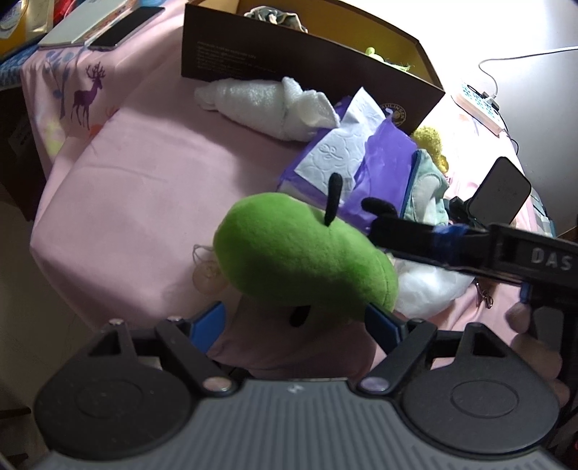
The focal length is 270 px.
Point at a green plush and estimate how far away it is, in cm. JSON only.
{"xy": [277, 248], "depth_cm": 15.3}
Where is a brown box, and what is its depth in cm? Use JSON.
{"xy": [223, 45], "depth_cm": 23.3}
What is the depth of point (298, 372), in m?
0.197
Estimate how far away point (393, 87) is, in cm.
25.4
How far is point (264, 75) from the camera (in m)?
0.270
